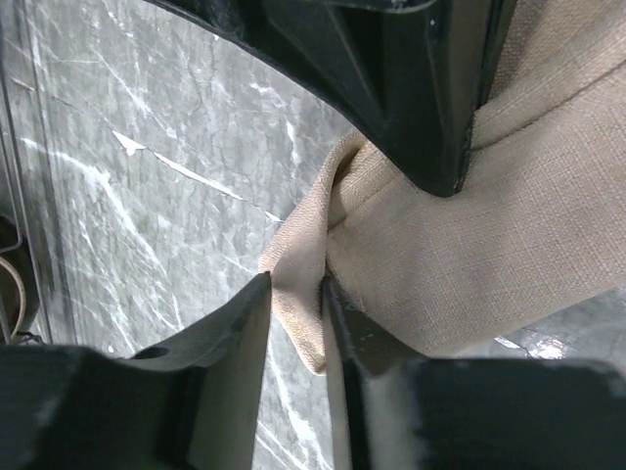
Input: I need to know which is nearer the camera, the surface at (161, 77) or the surface at (332, 47).
Output: the surface at (332, 47)
Input: From the viewpoint of this shot, is the surface at (601, 141) under 0.08 meters away? Return a boolean.
Output: false
Input: please estimate depth for the surface at (260, 110)
Output: about 0.169 meters
